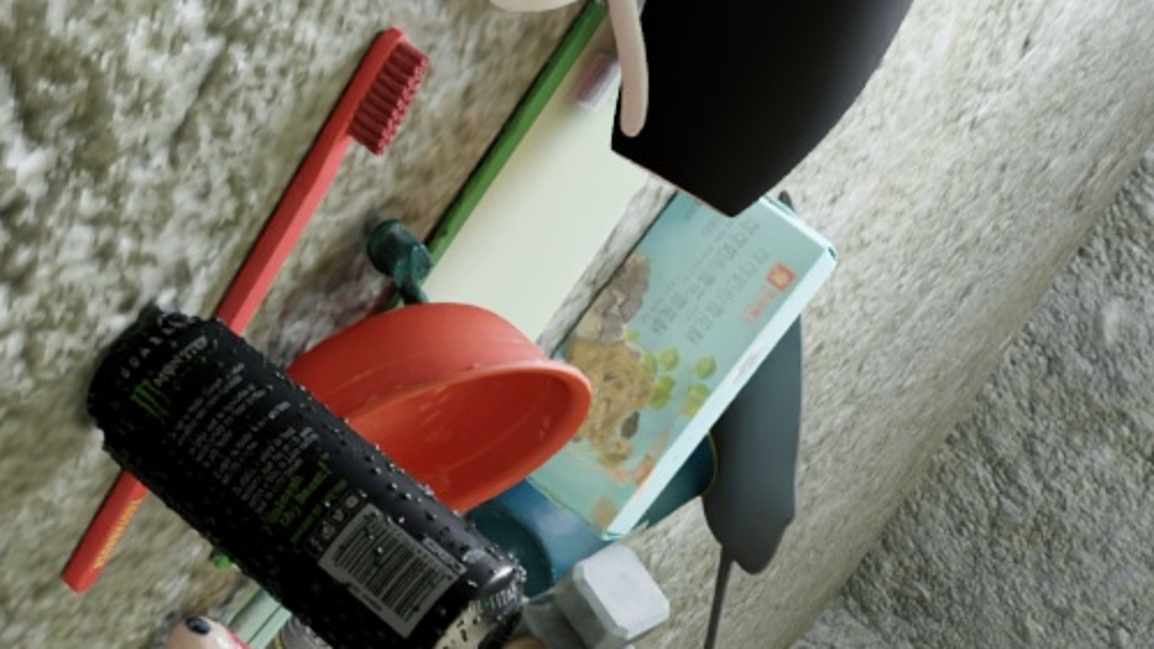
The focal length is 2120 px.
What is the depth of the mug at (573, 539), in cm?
111.1
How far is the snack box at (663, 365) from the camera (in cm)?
101.7
